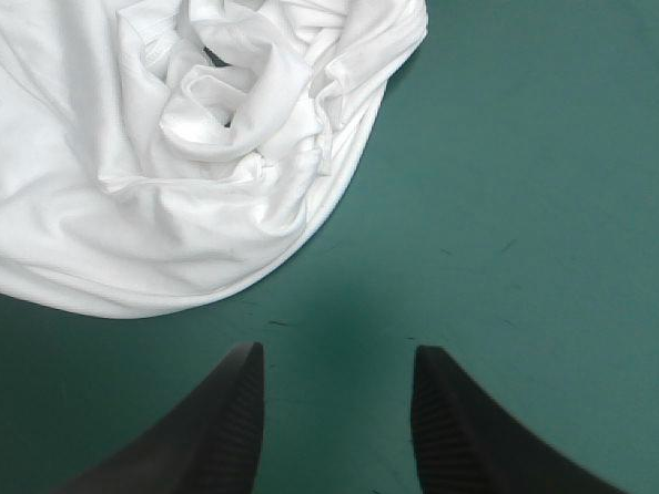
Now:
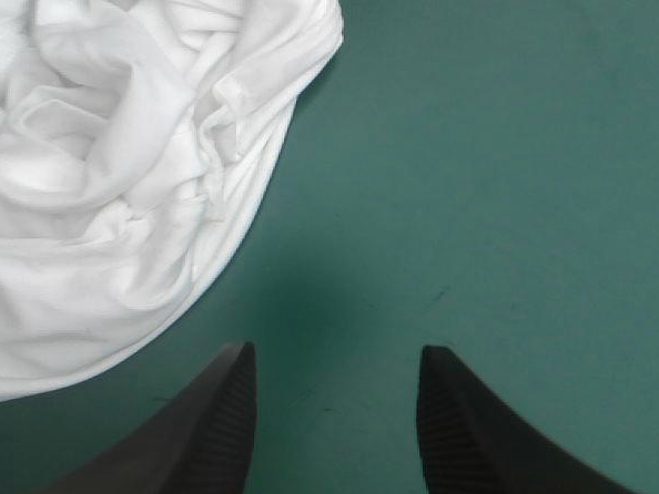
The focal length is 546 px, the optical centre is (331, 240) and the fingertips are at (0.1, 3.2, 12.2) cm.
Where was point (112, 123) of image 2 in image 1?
[255, 89]
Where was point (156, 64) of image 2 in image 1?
[286, 47]
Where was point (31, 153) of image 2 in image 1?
[192, 114]
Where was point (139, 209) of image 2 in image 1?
[270, 159]
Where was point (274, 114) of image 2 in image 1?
[369, 93]
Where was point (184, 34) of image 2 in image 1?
[299, 30]
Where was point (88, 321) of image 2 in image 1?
[232, 242]
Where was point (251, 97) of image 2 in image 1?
[354, 76]
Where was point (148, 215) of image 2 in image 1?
[276, 164]
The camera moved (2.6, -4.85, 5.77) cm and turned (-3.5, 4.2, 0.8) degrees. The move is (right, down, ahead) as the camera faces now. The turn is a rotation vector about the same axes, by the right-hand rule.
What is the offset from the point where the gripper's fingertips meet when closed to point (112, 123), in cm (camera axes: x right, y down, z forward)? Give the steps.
Same point in image 1: (255, 89)
Lens distortion: small
Corrected for the turn = (255, 89) rotated by (3.5, -4.2, -0.8) degrees = (209, 52)
Parallax in x = 209 - 112 = 97 px
Pixels from centre = 209 - 331 = -122 px
Depth = (focal length × move right - pixels from centre × move ahead) / parallax = (546 × 2.6 - (-122) × 5.77) / 97 = (1419.6 - (-703.94)) / 97 = 2123.54 / 97 = 21.9 cm
Right of the camera = (x - centre x) × depth / focal length = (112 - 331) × 21.9 / 546 = -8.8 cm
Down from the camera = (y - centre y) × depth / focal length = (123 - 240) × 21.9 / 546 = -4.7 cm
Offset = (right, down, depth) - fingertips = (-8.8, -4.7, 21.9) - (0.1, 3.2, 12.2) = (-8.9, -7.9, 9.7) cm
Would the fingertips close on that exact spot? no
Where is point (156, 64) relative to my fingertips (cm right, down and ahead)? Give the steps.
Same point in image 1: (286, 47)
Lens distortion: small
Corrected for the turn = (286, 47) rotated by (3.5, -4.2, -0.8) degrees = (241, 8)
Parallax in x = 241 - 156 = 85 px
Pixels from centre = 241 - 331 = -90 px
Depth = (focal length × move right - pixels from centre × move ahead) / parallax = (546 × 2.6 - (-90) × 5.77) / 85 = (1419.6 - (-519.3)) / 85 = 1938.9 / 85 = 22.8 cm
Right of the camera = (x - centre x) × depth / focal length = (156 - 331) × 22.8 / 546 = -7.3 cm
Down from the camera = (y - centre y) × depth / focal length = (64 - 240) × 22.8 / 546 = -7.3 cm
Offset = (right, down, depth) - fingertips = (-7.3, -7.3, 22.8) - (0.1, 3.2, 12.2) = (-7.4, -10.5, 10.6) cm
Would the fingertips close on that exact spot? no
